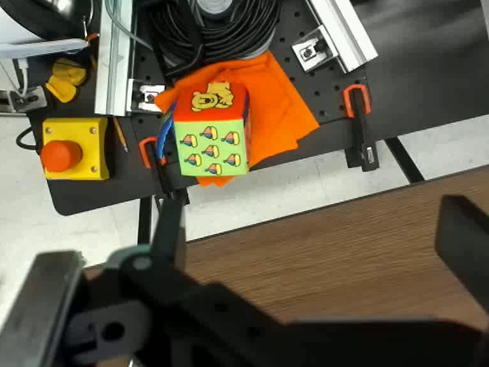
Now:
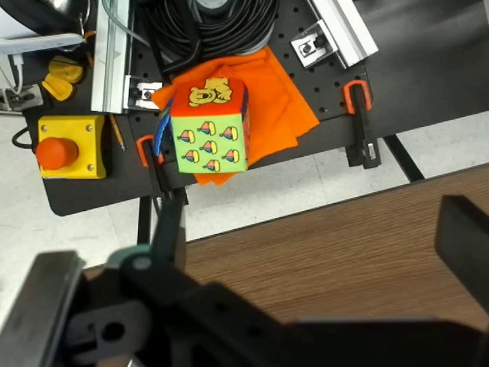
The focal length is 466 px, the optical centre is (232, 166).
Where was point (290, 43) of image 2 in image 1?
[291, 47]
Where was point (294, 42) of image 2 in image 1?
[295, 47]
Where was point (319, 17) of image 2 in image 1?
[319, 22]
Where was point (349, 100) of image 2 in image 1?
[349, 103]
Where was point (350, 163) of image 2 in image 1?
[349, 164]
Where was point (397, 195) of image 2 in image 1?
[396, 197]
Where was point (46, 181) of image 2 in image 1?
[50, 181]
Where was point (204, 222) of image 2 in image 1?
[203, 217]
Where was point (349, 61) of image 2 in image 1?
[349, 66]
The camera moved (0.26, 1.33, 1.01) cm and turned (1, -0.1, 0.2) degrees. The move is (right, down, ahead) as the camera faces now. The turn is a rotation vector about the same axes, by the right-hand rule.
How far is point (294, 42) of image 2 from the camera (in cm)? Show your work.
In image 1: (295, 47)
Lens distortion: small
With the camera's turn undone = (295, 47) rotated by (-1, 0.1, -0.2) degrees = (295, 55)
Shift in y = 55 - 42 = 13 px
Pixels from centre = 55 - 166 = -111 px
Depth = (focal length * move down - pixels from centre * move ahead) / shift = (466 * 1.33 - (-111) * 1.01) / 13 = (619.78 - (-112.11)) / 13 = 731.89 / 13 = 56.3 cm
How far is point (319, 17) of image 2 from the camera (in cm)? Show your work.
In image 1: (319, 22)
Lens distortion: small
With the camera's turn undone = (319, 22) rotated by (-1, 0.1, -0.2) degrees = (319, 31)
Shift in y = 31 - 17 = 14 px
Pixels from centre = 31 - 166 = -135 px
Depth = (focal length * move down - pixels from centre * move ahead) / shift = (466 * 1.33 - (-135) * 1.01) / 14 = (619.78 - (-136.35)) / 14 = 756.13 / 14 = 54.0 cm
